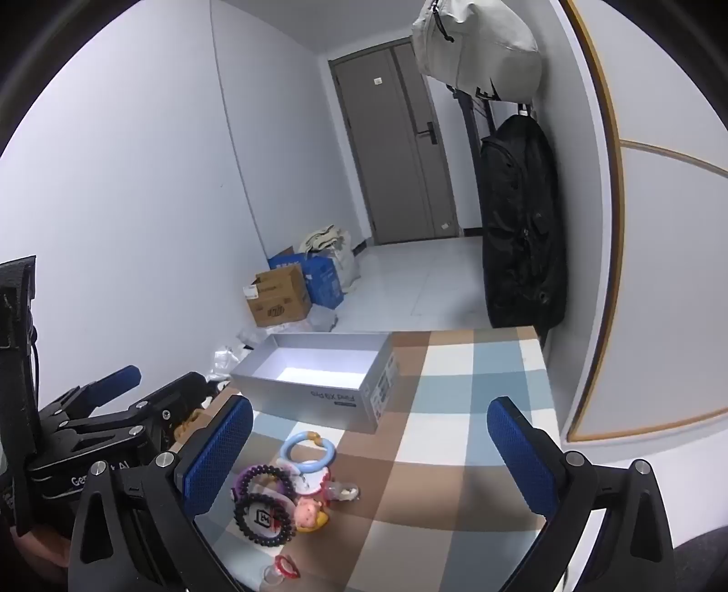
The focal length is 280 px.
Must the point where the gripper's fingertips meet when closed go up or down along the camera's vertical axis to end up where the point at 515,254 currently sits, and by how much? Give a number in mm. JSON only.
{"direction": "up", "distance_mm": 147}

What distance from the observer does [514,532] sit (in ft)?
0.45

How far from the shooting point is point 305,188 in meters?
1.79

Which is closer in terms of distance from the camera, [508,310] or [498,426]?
[498,426]

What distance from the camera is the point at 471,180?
6.942 ft

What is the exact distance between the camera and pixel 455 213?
232.0 centimetres

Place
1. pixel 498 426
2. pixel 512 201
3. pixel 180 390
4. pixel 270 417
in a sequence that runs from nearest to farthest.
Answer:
pixel 498 426, pixel 180 390, pixel 270 417, pixel 512 201

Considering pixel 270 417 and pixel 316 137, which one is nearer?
pixel 270 417

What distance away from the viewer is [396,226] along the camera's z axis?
2567 mm

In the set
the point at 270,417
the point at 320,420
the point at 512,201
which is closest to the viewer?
the point at 320,420

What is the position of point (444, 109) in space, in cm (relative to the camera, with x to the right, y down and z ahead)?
(61.5, -175.4, 184.8)

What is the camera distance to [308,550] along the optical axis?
0.523 ft

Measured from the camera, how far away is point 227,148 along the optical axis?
3.636ft

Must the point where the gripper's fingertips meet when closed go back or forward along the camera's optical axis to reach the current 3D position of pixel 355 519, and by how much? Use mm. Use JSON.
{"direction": "forward", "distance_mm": 53}

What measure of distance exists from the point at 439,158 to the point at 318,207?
114.3 centimetres

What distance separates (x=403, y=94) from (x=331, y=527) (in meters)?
2.72

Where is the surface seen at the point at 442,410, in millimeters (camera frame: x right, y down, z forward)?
(73, 97, 272)

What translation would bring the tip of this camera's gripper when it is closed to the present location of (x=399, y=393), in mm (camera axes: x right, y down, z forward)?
(31, 51, 182)

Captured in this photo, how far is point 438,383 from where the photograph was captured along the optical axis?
31.1 centimetres

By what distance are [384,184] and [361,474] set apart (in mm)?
2566

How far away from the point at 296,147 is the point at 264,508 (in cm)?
204.1

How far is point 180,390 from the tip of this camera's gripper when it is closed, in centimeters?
9.9

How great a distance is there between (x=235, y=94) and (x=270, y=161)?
20.15 inches

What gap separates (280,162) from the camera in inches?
59.70

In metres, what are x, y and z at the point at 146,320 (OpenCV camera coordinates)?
(-0.852, 0.014, 0.809)

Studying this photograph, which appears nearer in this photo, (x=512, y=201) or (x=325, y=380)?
(x=325, y=380)

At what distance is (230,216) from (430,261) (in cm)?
137.1
